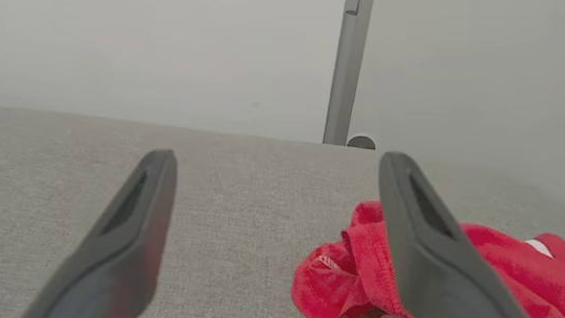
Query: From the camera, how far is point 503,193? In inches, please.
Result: About 19.4 in.
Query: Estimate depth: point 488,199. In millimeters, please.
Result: About 473 mm.
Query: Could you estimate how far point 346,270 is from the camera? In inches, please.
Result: About 12.6 in.
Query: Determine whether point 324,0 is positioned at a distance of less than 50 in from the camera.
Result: Yes.
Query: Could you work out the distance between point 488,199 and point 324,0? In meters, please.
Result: About 0.312 m.
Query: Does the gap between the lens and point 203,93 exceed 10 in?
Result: Yes.
